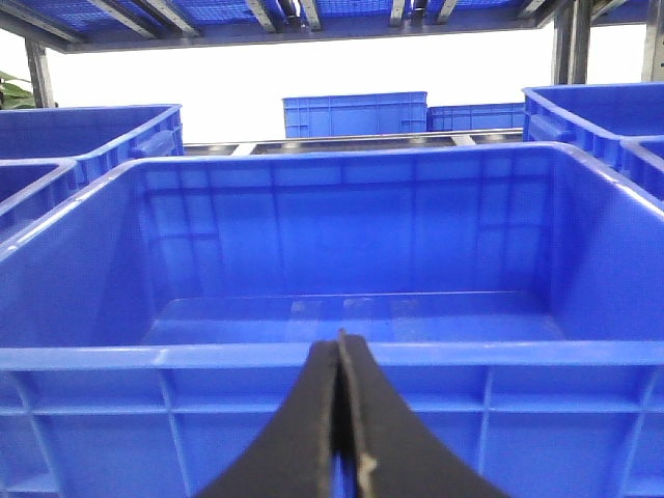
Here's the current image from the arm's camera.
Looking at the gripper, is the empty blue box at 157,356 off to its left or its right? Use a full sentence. Measured against the claw, the empty blue box at 157,356 lies left.
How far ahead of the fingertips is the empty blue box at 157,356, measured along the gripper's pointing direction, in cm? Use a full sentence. For the fingertips to be even with the empty blue box at 157,356, the arm must advance 8.5 cm.
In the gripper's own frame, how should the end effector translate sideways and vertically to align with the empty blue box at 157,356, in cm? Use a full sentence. The in-plane displacement from the gripper axis to the empty blue box at 157,356 amounts to 7.4 cm left and 5.0 cm down.
